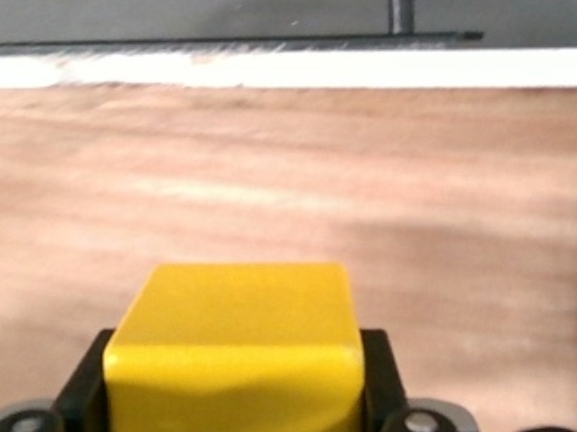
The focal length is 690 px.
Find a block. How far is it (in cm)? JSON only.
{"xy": [230, 360], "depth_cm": 12.4}
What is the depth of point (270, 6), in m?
0.353
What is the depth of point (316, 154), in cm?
24.3
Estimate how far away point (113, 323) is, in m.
0.269
